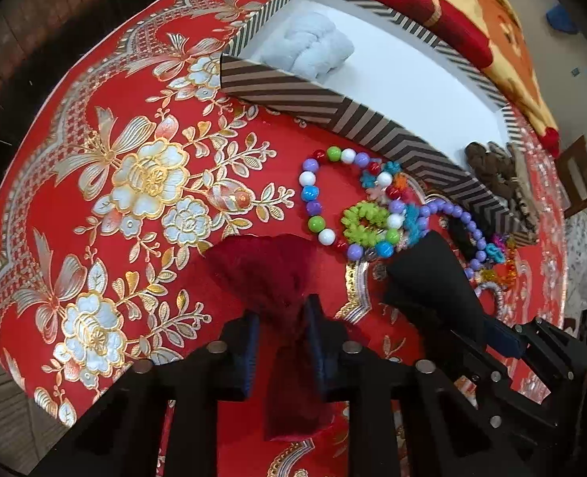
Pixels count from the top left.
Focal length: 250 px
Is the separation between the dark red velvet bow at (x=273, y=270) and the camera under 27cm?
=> Yes
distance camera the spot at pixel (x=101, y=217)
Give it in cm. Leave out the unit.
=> 11.6
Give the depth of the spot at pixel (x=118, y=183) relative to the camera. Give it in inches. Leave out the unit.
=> 4.8
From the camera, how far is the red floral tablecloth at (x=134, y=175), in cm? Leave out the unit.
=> 12.5
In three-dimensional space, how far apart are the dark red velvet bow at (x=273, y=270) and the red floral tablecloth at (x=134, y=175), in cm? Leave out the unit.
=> 10.4
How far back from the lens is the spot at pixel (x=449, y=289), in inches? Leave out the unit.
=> 4.8
